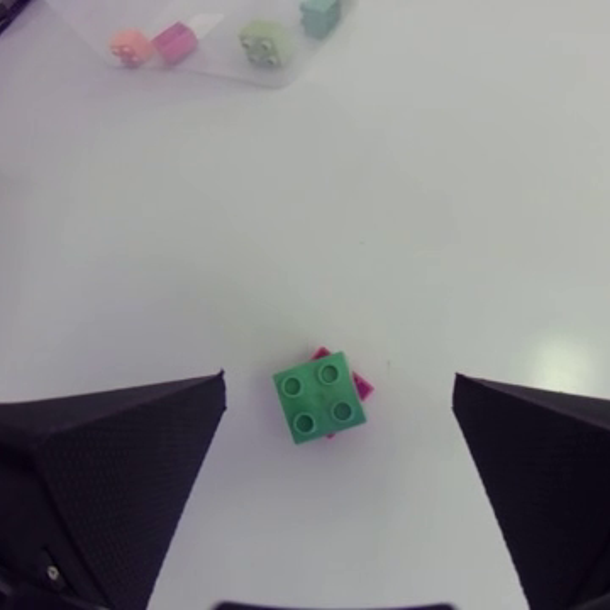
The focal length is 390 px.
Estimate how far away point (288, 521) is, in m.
0.177
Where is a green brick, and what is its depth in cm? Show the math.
Position in the image: (322, 399)
Edges: (308, 363), (331, 434)
Apparent span = sqrt((331 - 308)^2 + (434 - 363)^2) = 75 px
True span ≈ 3.1 cm
Distance = focal length * true span / apparent span = 390 * 3.1 / 75 = 16.1 cm
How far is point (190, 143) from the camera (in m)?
0.251
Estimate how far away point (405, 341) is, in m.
0.198
